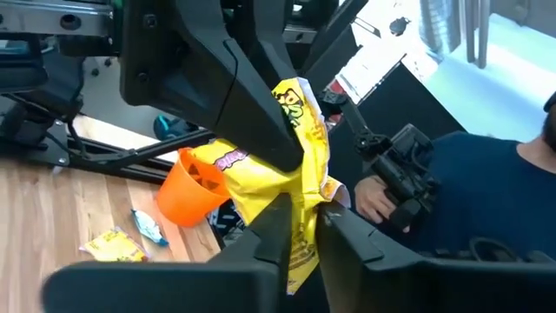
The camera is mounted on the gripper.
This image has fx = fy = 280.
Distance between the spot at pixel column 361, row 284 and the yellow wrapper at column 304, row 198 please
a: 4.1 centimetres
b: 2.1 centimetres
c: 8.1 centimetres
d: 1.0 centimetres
a: 4.1 centimetres
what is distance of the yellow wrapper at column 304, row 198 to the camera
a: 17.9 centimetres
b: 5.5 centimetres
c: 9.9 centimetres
c: 9.9 centimetres
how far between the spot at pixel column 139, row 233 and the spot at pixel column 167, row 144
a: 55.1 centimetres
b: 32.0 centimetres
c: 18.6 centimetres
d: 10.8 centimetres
c: 18.6 centimetres
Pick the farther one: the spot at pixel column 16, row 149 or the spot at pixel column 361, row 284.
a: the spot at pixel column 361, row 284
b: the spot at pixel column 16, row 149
b: the spot at pixel column 16, row 149
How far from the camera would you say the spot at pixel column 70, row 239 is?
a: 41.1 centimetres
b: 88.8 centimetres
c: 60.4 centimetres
a: 41.1 centimetres
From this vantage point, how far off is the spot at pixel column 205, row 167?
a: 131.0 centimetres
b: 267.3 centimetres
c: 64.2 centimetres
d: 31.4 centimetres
c: 64.2 centimetres
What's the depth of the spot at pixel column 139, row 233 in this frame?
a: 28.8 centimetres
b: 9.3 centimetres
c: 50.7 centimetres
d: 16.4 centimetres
c: 50.7 centimetres
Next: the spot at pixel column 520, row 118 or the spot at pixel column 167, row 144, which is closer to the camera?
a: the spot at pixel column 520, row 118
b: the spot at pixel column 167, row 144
b: the spot at pixel column 167, row 144
